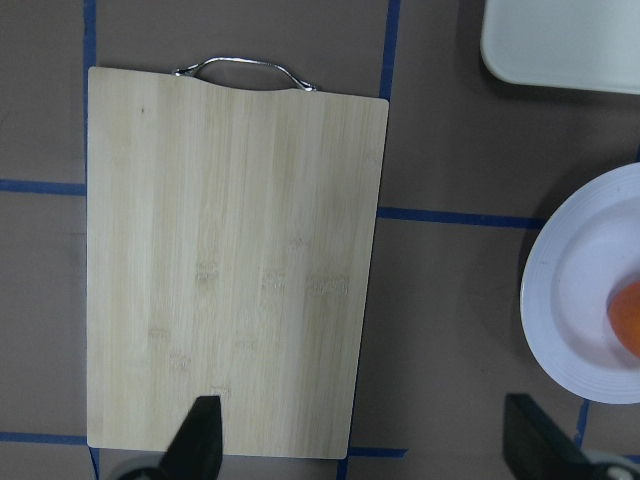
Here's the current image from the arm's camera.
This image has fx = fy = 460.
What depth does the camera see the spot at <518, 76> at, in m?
Roughly 0.394 metres
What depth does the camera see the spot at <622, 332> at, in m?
Roughly 0.424 metres
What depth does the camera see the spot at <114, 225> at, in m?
Roughly 0.385 metres
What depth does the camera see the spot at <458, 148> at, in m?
Roughly 0.405 metres
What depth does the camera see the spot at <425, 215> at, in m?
Roughly 0.412 metres
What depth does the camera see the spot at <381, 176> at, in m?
Roughly 0.405 metres
